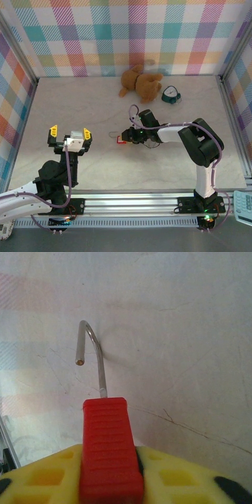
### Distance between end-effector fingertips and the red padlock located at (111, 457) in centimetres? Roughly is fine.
2

